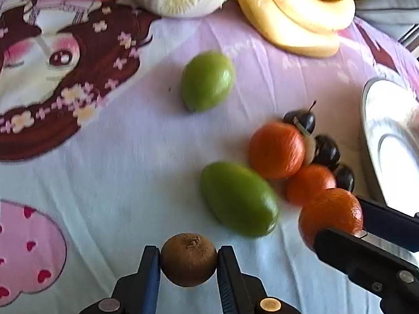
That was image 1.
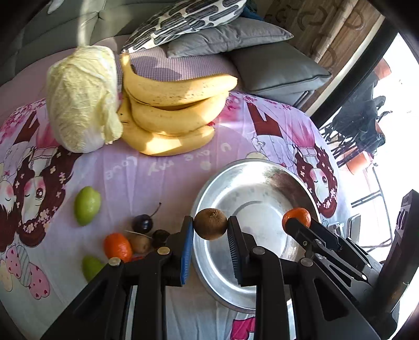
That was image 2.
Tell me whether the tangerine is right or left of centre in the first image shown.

Right

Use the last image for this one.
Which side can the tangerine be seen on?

Left

